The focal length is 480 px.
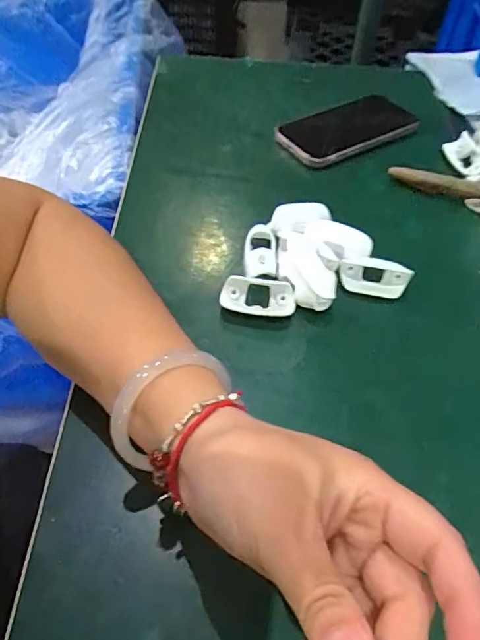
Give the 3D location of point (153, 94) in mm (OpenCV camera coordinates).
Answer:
(-103, -270, 576)

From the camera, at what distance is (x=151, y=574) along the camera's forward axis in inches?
9.66

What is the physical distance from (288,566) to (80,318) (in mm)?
174

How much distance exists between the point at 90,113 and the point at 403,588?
52.5 cm

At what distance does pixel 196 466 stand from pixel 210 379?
0.175ft

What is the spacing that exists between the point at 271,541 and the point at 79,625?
12.7 centimetres

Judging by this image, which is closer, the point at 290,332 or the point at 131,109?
the point at 290,332

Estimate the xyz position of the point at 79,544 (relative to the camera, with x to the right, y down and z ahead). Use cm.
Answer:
(-8.4, 11.7, 25.1)

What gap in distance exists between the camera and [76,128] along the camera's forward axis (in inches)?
20.30

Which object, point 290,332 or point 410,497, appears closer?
point 410,497

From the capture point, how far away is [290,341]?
1.119 feet

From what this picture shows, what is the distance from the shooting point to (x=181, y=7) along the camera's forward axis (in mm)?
1831

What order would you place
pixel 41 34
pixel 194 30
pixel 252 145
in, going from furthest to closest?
1. pixel 194 30
2. pixel 41 34
3. pixel 252 145

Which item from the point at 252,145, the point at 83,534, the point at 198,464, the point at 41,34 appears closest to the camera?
the point at 198,464

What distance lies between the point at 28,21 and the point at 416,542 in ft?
3.064

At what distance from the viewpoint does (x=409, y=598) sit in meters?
0.170

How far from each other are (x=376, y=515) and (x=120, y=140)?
1.456ft

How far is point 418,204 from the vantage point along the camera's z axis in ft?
1.447

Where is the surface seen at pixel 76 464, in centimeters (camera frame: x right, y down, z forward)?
(-9.4, 8.3, 27.7)

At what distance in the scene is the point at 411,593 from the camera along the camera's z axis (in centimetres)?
17.2

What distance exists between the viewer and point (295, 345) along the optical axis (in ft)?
1.117

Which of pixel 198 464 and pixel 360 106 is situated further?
pixel 360 106

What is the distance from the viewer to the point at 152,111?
1.843 feet
